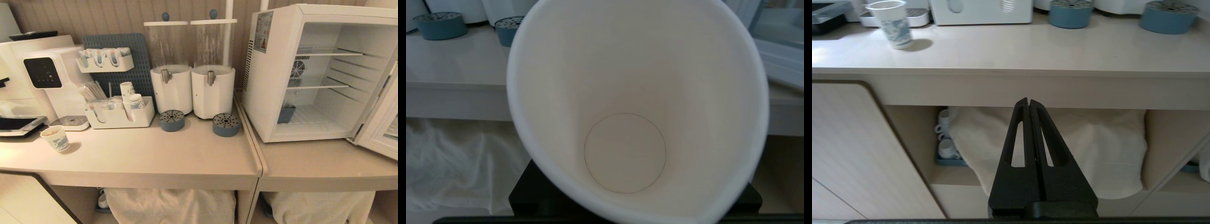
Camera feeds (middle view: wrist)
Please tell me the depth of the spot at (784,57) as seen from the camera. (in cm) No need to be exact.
~37 centimeters.

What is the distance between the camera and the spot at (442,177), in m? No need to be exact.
~0.76 meters.

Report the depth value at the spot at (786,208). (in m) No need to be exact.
~0.70 meters.

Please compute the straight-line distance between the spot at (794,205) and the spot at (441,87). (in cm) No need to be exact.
~109 centimeters.

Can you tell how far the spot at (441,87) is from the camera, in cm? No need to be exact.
~40 centimeters.

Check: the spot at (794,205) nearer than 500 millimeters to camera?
Nope.

